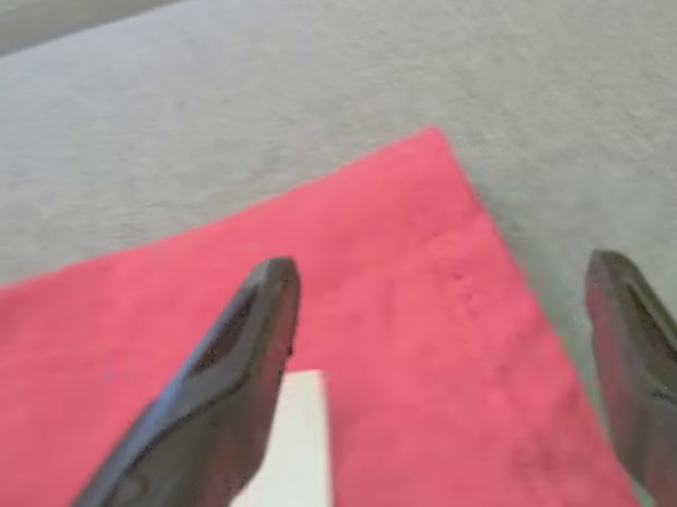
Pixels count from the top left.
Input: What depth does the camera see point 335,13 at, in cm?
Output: 28.6 centimetres
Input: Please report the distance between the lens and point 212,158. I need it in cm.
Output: 23.1 centimetres
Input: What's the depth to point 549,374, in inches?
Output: 5.3 inches
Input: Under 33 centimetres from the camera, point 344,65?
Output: Yes
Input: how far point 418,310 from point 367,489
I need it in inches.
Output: 1.6 inches
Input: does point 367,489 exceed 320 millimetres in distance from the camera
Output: No
